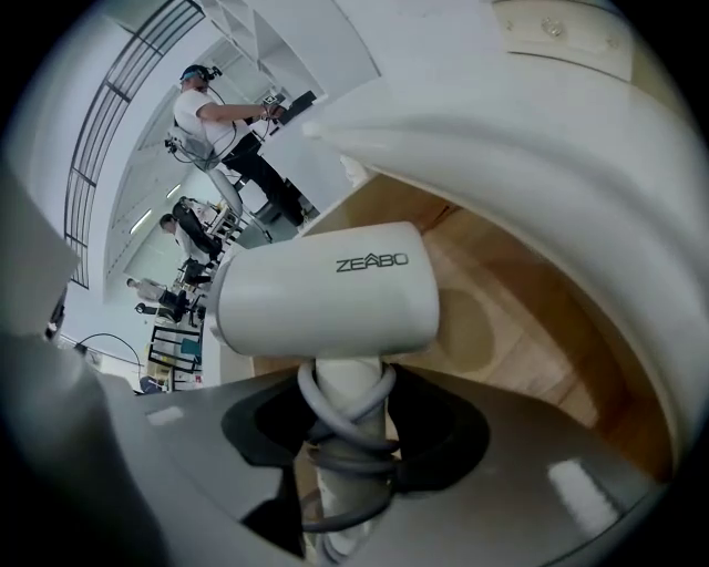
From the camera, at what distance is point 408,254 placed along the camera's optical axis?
0.07 meters

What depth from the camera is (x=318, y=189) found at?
772 mm

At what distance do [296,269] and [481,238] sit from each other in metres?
0.17

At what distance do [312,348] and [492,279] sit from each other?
0.492 feet

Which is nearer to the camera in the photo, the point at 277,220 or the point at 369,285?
the point at 369,285

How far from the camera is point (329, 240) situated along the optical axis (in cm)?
8.2

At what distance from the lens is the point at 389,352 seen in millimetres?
78

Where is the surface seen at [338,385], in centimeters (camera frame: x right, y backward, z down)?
(-0.8, -7.7, 5.3)

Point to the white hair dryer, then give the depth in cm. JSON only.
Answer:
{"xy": [326, 289], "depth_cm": 7.2}

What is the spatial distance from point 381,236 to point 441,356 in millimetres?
107

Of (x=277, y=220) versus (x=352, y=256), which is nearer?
(x=352, y=256)

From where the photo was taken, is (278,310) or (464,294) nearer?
(278,310)

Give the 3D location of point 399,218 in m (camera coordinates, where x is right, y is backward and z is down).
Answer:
(0.050, -0.172, -0.069)

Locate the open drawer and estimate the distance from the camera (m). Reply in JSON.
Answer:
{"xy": [499, 321], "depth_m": 0.107}

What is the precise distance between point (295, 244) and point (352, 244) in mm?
31

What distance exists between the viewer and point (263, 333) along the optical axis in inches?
2.99

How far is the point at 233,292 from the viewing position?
7.7cm

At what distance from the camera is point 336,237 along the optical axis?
83 mm

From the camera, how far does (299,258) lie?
0.08 m
